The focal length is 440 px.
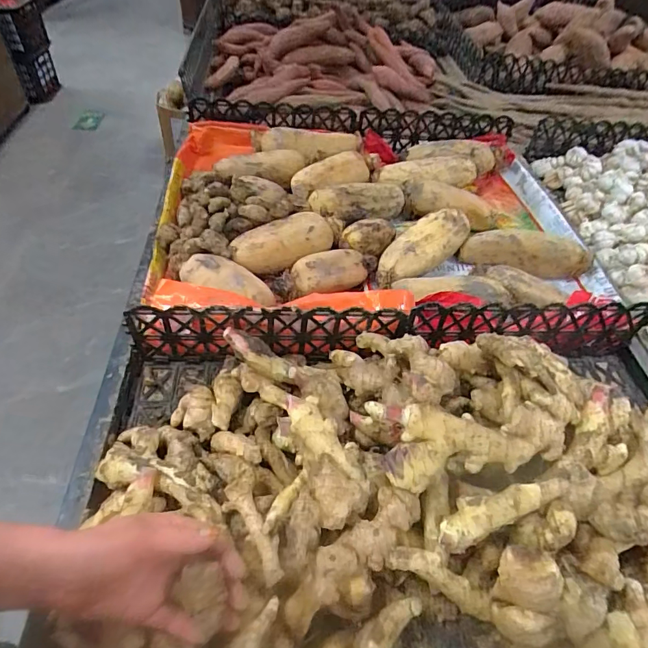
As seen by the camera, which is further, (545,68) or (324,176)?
(545,68)

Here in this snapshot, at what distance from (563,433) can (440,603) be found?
220 mm

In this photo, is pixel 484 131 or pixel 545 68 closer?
pixel 484 131

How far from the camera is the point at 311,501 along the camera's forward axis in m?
0.419

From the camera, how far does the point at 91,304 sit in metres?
1.938

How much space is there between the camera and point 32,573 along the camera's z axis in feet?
1.038

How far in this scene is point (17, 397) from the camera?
4.899ft

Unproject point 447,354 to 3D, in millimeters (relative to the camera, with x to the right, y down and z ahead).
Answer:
(158, 39, 558)

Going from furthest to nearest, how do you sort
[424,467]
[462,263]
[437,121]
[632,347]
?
1. [437,121]
2. [462,263]
3. [632,347]
4. [424,467]

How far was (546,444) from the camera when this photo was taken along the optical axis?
47.3cm

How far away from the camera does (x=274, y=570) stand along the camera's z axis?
0.385 metres

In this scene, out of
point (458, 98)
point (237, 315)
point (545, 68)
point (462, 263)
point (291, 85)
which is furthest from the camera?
point (545, 68)

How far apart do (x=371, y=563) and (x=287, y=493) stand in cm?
10.3

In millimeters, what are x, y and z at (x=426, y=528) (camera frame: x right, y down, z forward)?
(107, 213, 456)

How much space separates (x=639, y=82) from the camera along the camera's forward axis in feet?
5.349

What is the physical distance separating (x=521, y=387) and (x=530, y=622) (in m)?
0.238

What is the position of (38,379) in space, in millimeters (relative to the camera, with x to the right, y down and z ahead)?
(-984, 192, 1510)

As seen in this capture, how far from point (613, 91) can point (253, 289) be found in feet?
5.347

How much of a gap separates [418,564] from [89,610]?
277 millimetres

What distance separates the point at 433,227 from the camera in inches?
31.55

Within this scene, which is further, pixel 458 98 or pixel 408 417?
pixel 458 98

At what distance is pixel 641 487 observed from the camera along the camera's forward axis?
464mm

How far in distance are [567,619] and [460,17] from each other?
2.794 metres
